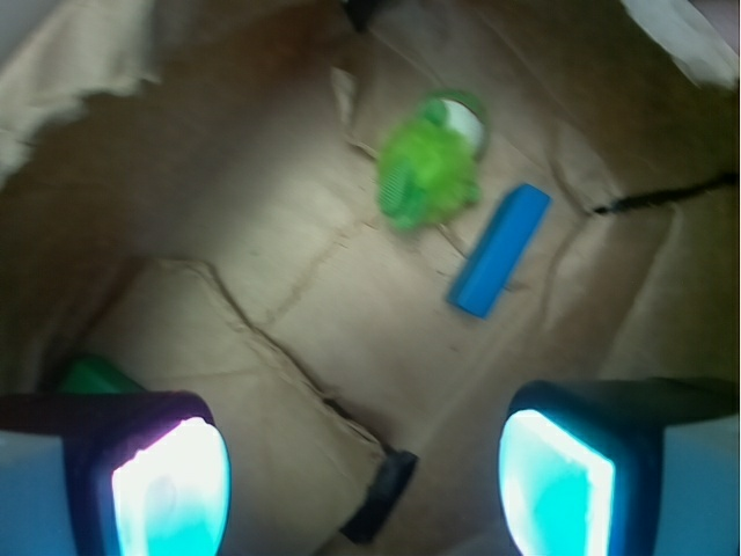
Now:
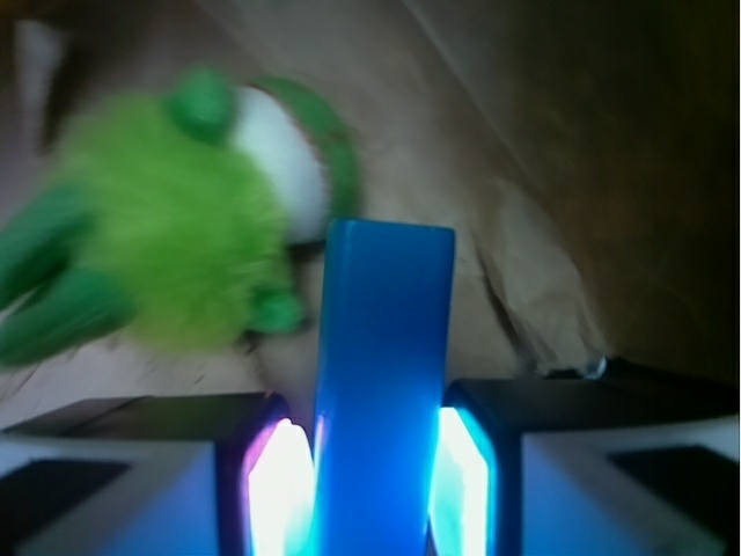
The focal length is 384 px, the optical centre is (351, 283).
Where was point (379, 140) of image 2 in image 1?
[492, 108]
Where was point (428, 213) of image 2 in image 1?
[522, 143]
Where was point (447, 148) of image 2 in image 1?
[529, 108]
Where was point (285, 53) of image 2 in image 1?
[441, 71]
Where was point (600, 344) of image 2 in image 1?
[616, 192]
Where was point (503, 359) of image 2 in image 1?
[568, 214]
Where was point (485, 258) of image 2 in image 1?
[554, 162]
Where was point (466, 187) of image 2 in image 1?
[541, 126]
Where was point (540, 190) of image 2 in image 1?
[578, 123]
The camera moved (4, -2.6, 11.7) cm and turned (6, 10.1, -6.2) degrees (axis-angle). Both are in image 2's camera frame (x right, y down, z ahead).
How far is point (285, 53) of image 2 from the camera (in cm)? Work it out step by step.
Same point in image 1: (441, 71)
Lens distortion: small
With the camera's turn undone = (441, 71) rotated by (-6, -10.1, 6.2) degrees = (388, 132)
Shift in x = 388 - 285 = 103 px
Pixels from centre = 388 - 351 = 37 px
Depth = (focal length * move right - pixels from centre * move ahead) / shift = (384 * 4 - 37 * 11.7) / 103 = (1536 - 432.9) / 103 = 1103.1 / 103 = 10.7 cm
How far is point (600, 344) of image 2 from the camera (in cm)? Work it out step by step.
Same point in image 1: (616, 192)
Lens distortion: too large to triangulate
Depth ~ 8.7 cm
